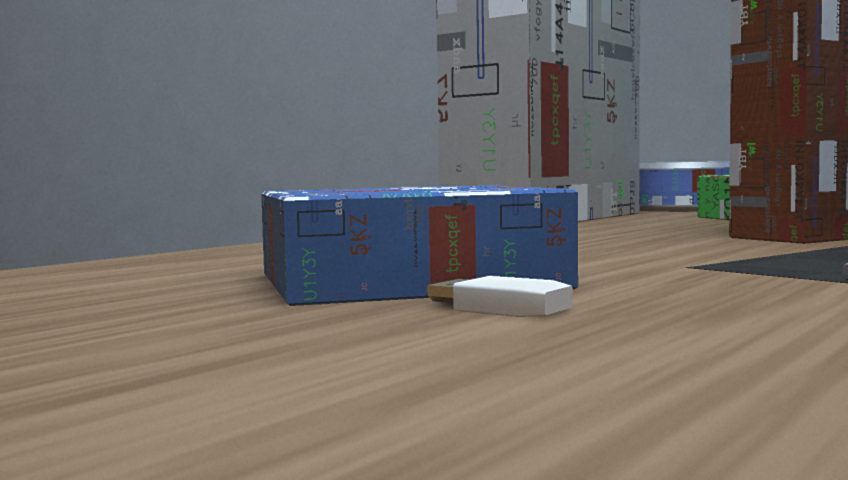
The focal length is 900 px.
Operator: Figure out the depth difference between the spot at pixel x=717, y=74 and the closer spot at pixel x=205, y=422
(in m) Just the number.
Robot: 2.817
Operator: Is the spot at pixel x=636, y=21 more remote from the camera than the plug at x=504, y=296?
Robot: Yes
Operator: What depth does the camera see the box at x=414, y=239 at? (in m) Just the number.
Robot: 0.242
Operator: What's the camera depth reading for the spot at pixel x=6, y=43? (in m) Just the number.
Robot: 2.785
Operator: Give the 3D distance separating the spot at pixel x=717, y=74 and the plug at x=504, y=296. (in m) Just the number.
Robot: 2.945
